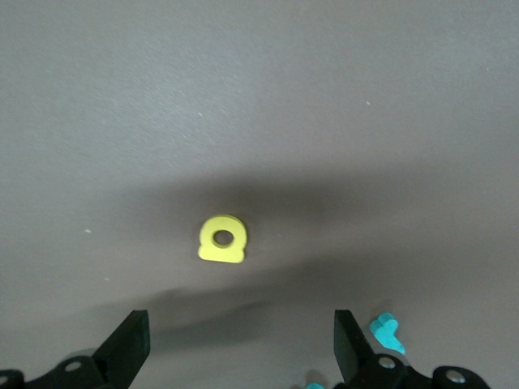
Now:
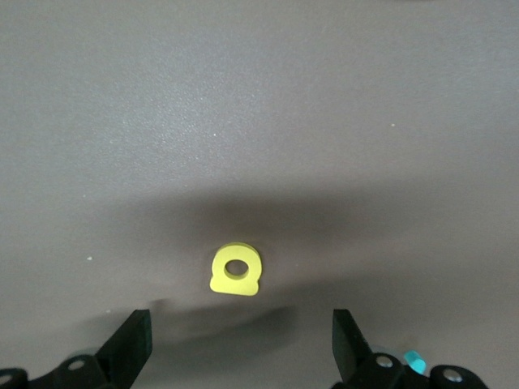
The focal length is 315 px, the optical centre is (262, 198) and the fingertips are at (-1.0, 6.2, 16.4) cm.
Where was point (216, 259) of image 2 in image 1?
[203, 229]
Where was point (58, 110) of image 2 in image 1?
[52, 92]
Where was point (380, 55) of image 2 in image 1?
[356, 36]
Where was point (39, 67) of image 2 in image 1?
[31, 51]
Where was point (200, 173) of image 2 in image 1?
[188, 151]
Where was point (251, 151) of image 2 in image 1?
[235, 129]
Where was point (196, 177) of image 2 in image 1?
[184, 155]
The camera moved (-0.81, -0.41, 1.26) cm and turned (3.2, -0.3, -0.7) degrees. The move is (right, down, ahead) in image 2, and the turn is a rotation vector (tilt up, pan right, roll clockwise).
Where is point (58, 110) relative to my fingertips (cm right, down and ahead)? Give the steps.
Same point in image 1: (52, 92)
Lens distortion: small
Corrected for the turn = (52, 92) rotated by (-3.2, 0.3, 0.7) degrees = (59, 109)
Disparity in x = 59 - 58 = 1 px, too small to triangulate
Depth ≈ 14.8 cm
Right of the camera = (x - centre x) * depth / focal length = (58 - 262) * 14.8 / 315 = -9.6 cm
Down from the camera = (y - centre y) * depth / focal length = (110 - 198) * 14.8 / 315 = -4.1 cm
From the fingertips = (right, down, depth) - fingertips = (-9.6, -4.1, 14.8) - (-1.0, 6.2, 16.4) = (-8.6, -10.3, -1.6) cm
Between the fingers? no
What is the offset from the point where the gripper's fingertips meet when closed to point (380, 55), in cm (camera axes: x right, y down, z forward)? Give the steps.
Same point in image 1: (356, 36)
Lens distortion: small
Corrected for the turn = (356, 36) rotated by (-3.2, 0.3, 0.7) degrees = (357, 59)
Disparity in x = 357 - 380 = -23 px
Pixels from centre = 357 - 262 = 95 px
Depth = (focal length * move right - pixels from centre * move ahead) / disparity = (315 * (-0.81) - 95 * 1.26) / (-23) = (-255.15 - 119.7) / (-23) = -374.85 / (-23) = 16.3 cm
Right of the camera = (x - centre x) * depth / focal length = (380 - 262) * 16.3 / 315 = 6.1 cm
Down from the camera = (y - centre y) * depth / focal length = (55 - 198) * 16.3 / 315 = -7.4 cm
From the fingertips = (right, down, depth) - fingertips = (6.1, -7.4, 16.3) - (-1.0, 6.2, 16.4) = (7.1, -13.6, -0.1) cm
Between the fingers? no
